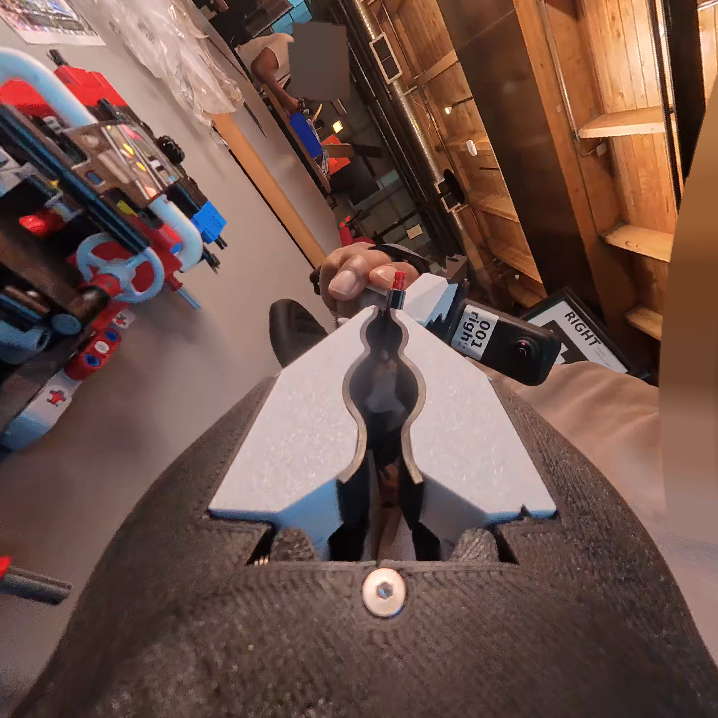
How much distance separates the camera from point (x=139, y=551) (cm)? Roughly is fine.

Point (x=139, y=551) sits about 6 centimeters away.

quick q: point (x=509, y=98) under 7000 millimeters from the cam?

yes

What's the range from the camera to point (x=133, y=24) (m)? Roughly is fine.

Around 0.35 meters.

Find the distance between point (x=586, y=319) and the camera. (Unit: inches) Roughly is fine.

29 inches.

